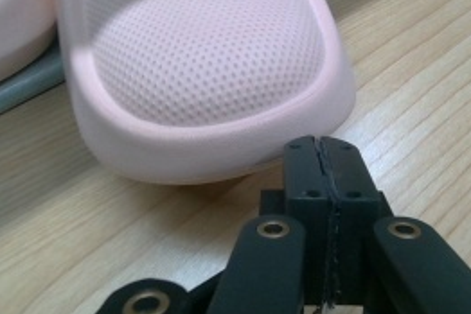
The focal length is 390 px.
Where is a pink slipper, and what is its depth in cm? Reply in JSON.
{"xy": [207, 69], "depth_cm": 10.2}
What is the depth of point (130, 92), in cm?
10.3
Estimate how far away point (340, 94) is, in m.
0.109
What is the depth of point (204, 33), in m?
0.108
